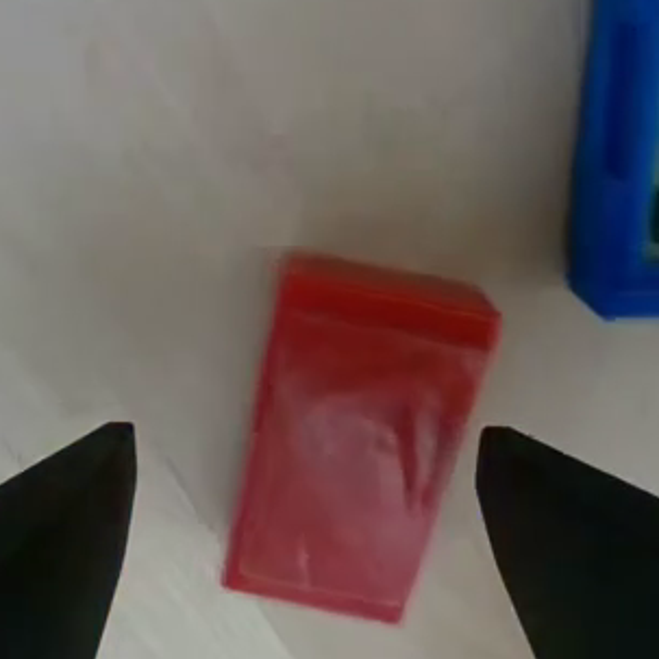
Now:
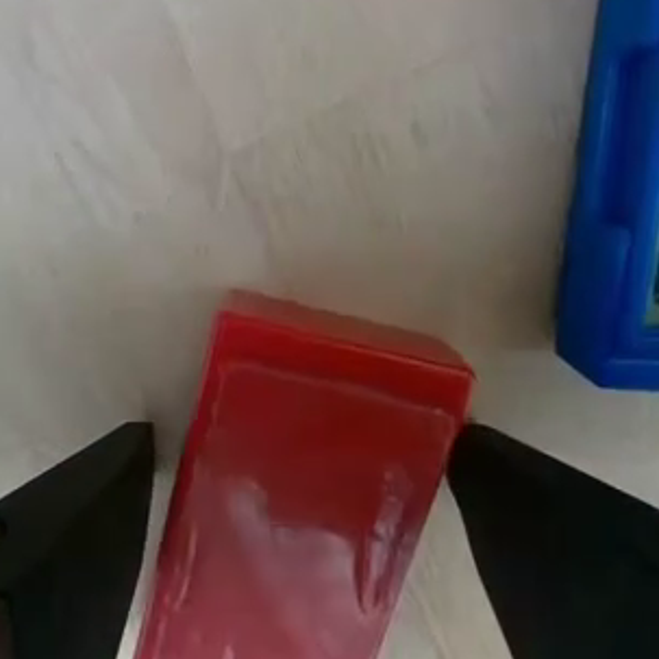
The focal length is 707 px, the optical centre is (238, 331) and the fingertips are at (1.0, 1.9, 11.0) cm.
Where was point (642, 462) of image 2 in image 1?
[652, 377]
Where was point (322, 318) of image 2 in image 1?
[367, 273]
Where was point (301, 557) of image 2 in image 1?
[359, 475]
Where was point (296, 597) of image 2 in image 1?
[357, 506]
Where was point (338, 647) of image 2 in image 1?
[392, 544]
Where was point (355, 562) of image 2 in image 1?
[405, 476]
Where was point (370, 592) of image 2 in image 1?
[419, 499]
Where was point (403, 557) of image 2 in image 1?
[445, 469]
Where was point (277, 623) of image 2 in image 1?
[341, 528]
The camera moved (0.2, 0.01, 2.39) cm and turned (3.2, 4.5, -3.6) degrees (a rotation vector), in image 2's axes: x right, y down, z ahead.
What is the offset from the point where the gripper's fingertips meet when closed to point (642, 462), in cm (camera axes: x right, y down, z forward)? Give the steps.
Match in image 1: (652, 377)
Lens distortion: small
Without the rotation = (652, 377) rotated by (-3.2, -4.5, 3.6) degrees = (578, 437)
Disparity in x = 578 - 642 = -64 px
Pixels from centre = 578 - 238 = 340 px
Depth = (focal length * move right - pixels from centre * move ahead) / disparity = (707 * 0.2 - 340 * 2.39) / (-64) = (141.4 - 812.6) / (-64) = -671.2 / (-64) = 10.5 cm
Right of the camera = (x - centre x) * depth / focal length = (642 - 238) * 10.5 / 707 = 6.0 cm
Down from the camera = (y - centre y) * depth / focal length = (462 - 331) * 10.5 / 707 = 1.9 cm
Offset = (right, down, depth) - fingertips = (6.0, 1.9, 10.5) - (1.0, 1.9, 11.0) = (5.0, 0.0, -0.5) cm
Is that point where the fingertips would close? no
